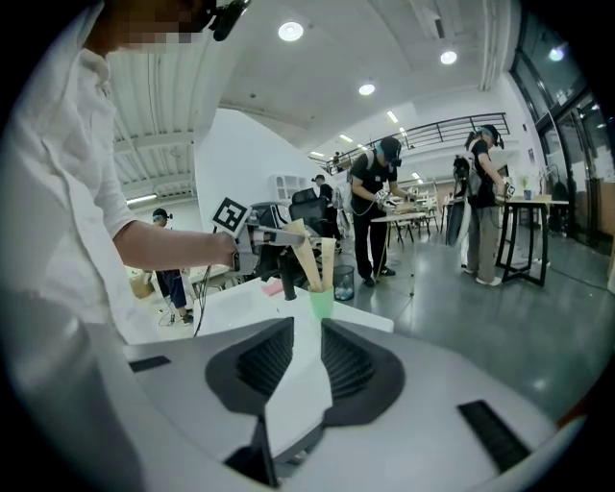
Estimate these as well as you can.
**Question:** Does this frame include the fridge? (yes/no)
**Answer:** no

**Question:** Where in the image can you see the small green cup?
**Answer:** (x=319, y=303)

